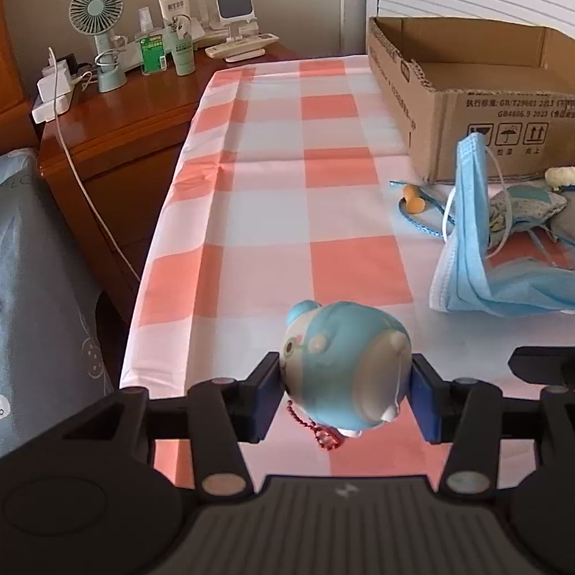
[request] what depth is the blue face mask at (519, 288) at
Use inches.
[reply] approximately 7.3 in
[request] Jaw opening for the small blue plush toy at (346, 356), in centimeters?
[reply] approximately 4.3 cm
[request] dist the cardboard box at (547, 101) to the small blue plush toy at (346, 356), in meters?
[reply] approximately 0.244 m
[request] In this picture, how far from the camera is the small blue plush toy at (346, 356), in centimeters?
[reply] approximately 12.3 cm
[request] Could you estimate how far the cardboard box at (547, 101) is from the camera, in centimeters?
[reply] approximately 25.6 cm
